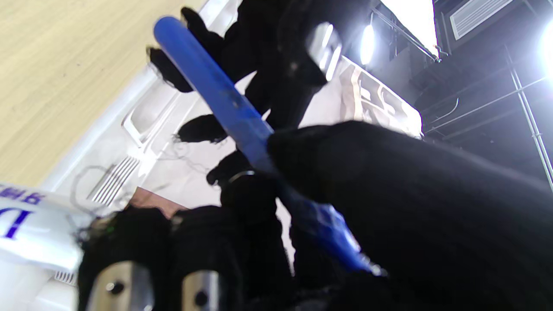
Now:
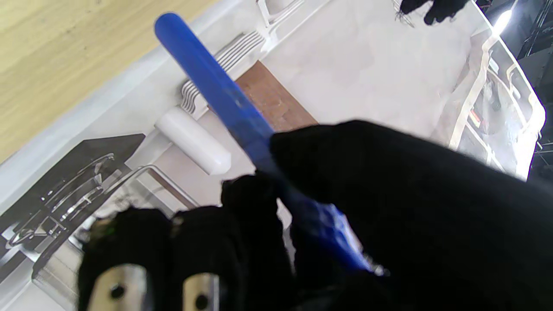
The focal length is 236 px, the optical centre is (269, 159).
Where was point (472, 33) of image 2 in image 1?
[340, 72]
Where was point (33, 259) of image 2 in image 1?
out of view
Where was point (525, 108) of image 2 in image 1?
[402, 119]
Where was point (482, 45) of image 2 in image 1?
[350, 79]
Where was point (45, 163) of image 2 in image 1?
out of view
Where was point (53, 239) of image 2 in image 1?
out of view
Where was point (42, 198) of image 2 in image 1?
out of view
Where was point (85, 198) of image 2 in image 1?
out of view
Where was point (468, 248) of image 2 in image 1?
on the gripper
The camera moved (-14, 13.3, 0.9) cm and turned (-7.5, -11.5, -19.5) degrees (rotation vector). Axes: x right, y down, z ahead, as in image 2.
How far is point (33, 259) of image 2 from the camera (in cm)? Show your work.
Same point in image 1: out of view, so can't triangulate
Depth: about 40.2 cm
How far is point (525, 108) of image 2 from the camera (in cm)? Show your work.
Same point in image 1: (402, 119)
Lens distortion: too large to triangulate
Depth: about 88.6 cm
